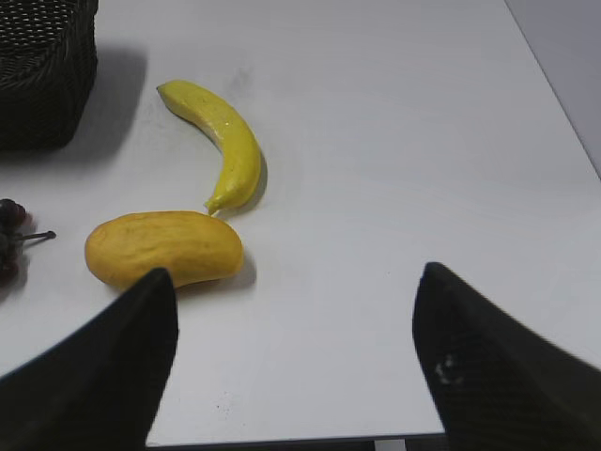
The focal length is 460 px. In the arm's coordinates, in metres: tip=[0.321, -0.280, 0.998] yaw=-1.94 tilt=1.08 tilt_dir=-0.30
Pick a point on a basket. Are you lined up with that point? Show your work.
Basket: pixel (49, 61)
Going straight down, the gripper lands at: (334, 449)
Error right in the image ≈ -0.201 m
Error up in the image ≈ 0.259 m
Image right, in the arm's axes = (cos(yaw), sin(yaw)) = (cos(-1.94), sin(-1.94)) = (-0.361, -0.933)
Image up, in the arm's axes = (-sin(yaw), cos(yaw)) = (0.933, -0.361)
Move = error right × image right + error up × image up = -0.201 × (-0.361, -0.933) + 0.259 × (0.933, -0.361) = (0.314, 0.094) m
New position = tip + move = (0.321, -0.280) + (0.314, 0.094) = (0.635, -0.186) m
Length of the move = √(0.314² + 0.094²) = 0.328 m
Lined up (within 0.02 m)? 0.328 ≥ 0.02, so no
